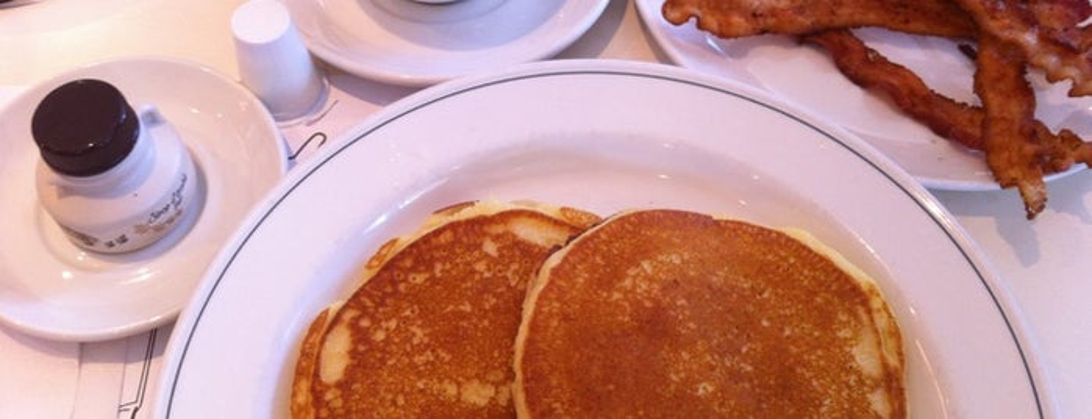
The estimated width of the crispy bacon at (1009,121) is 2.0 centimetres.
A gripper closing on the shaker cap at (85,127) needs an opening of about 3.7 centimetres.
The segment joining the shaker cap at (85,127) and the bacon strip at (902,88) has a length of 31.7 centimetres.
